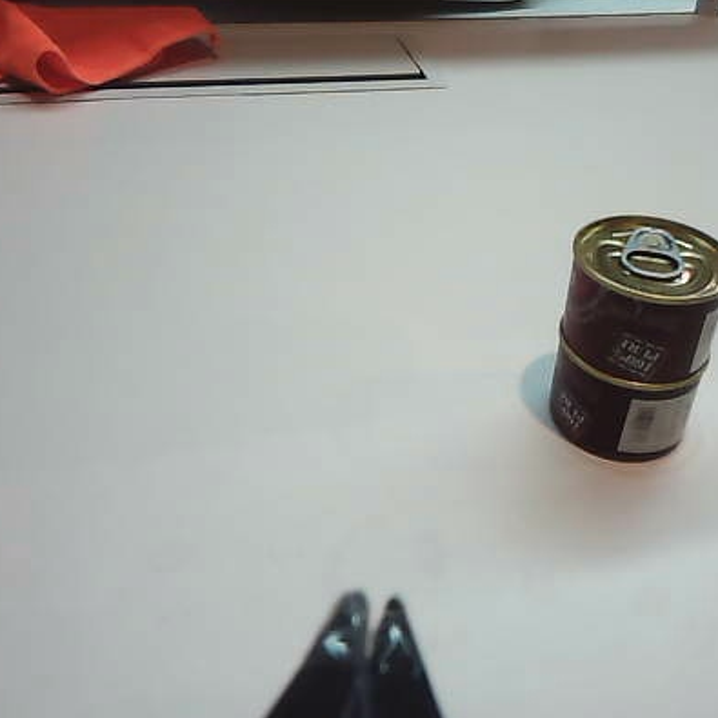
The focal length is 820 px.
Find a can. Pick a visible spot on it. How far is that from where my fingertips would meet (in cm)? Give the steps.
Where the fingertips would meet: pixel (372, 629), depth ≈ 9.5 cm
Can: pixel (649, 286), depth ≈ 26.2 cm
Forward = object depth − fingertip depth = 26.2 − 9.5 = 16.7 cm
Right of the fingertips ≈ 7.2 cm
Down from the fingertips ≈ -4.2 cm
Total distance = √(forward² + right² + down²) = √(16.7² + 7.2² + (-4.2)²) = 18.7 cm
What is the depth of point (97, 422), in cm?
29.6
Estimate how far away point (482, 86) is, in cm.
59.6
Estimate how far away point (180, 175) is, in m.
0.452
